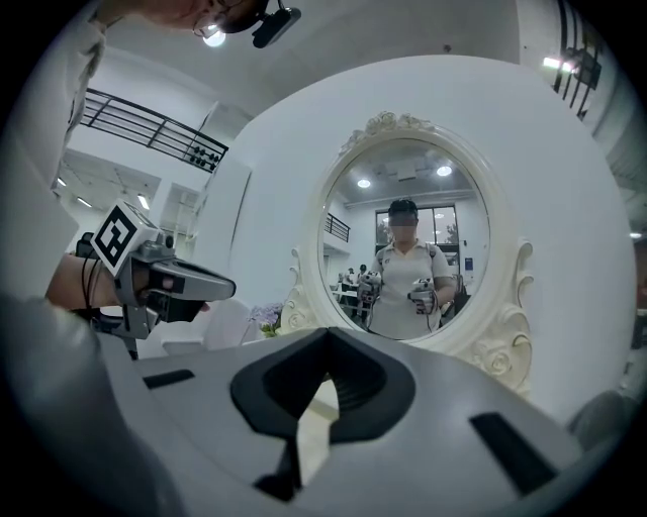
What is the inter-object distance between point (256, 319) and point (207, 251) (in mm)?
677

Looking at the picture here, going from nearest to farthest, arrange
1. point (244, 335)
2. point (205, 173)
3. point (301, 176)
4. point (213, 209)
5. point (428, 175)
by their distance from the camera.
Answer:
point (428, 175), point (244, 335), point (301, 176), point (213, 209), point (205, 173)

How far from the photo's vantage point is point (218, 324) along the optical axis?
72.6cm

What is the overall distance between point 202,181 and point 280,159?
2.805 metres

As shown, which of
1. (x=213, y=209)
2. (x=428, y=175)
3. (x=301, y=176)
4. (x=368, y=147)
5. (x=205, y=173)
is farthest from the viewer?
(x=205, y=173)

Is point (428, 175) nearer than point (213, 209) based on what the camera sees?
Yes

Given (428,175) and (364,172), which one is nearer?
(428,175)

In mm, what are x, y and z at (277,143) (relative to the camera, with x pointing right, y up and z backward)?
(-355, 794, -920)

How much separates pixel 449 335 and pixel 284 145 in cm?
117.0

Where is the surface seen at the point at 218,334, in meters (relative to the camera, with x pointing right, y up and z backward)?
(-0.588, -0.433, -0.670)

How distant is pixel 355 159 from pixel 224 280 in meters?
0.487

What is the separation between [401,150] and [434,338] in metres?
0.490

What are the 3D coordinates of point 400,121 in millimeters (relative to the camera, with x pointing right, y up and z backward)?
(207, 376, -323)

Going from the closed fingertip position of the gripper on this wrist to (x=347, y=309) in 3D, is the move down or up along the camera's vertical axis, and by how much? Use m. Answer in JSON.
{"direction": "down", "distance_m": 0.092}

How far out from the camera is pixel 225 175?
900 mm

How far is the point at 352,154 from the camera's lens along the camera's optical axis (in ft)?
1.414

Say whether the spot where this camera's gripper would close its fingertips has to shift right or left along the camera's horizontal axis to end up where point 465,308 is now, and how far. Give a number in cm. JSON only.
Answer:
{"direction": "right", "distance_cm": 27.6}

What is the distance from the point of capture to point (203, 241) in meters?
0.816

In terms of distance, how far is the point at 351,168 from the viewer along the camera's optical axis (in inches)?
18.00

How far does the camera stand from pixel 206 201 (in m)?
0.833

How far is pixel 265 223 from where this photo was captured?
2.454 feet

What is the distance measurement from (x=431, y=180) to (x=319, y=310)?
0.448 meters

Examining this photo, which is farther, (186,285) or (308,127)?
(308,127)

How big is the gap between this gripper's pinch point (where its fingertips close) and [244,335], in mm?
636

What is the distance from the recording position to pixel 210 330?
745mm

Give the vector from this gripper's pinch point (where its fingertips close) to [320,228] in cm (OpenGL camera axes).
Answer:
(-1.3, 13.7, -37.3)

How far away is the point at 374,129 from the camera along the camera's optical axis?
37.2 centimetres
